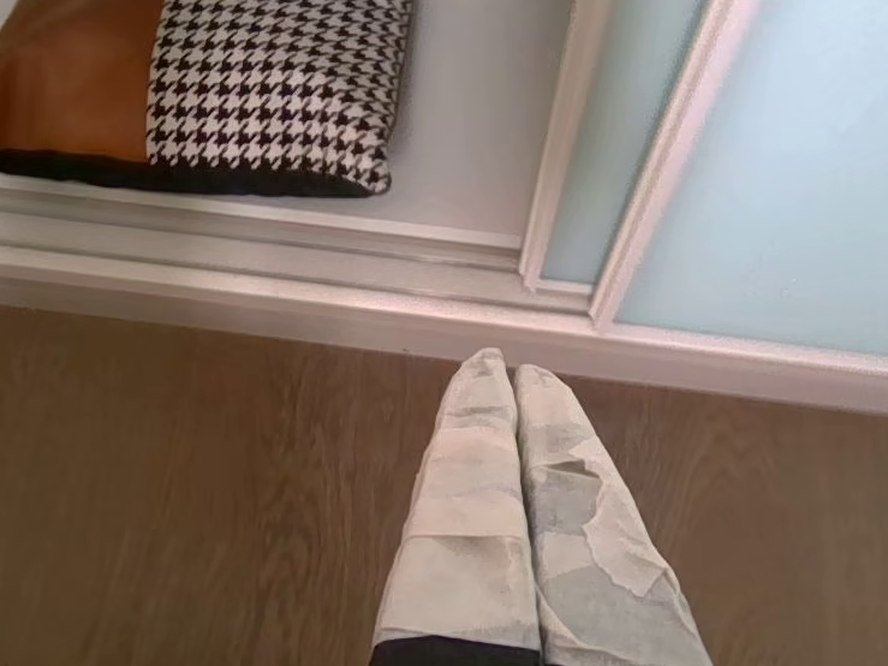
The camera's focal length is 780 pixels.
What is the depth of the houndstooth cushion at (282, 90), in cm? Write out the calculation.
True size ≈ 22.8 cm
Endpoints: (150, 88), (396, 93)
Size in pixels = √((396 - 150)² + (93 - 88)²) = 246 px
Depth = focal length · true size / size in pixels = 780 · 22.8 / 246 = 72.3 cm
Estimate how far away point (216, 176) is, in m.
0.731
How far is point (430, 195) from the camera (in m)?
0.810
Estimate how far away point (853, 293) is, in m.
0.668
